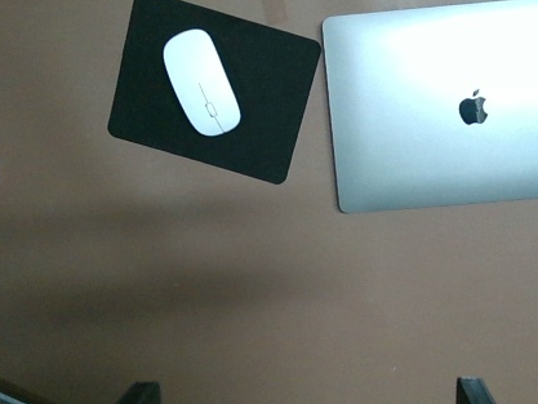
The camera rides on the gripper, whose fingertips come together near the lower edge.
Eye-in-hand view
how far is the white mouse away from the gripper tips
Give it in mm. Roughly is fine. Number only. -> 430
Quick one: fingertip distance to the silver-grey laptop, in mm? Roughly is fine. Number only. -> 429
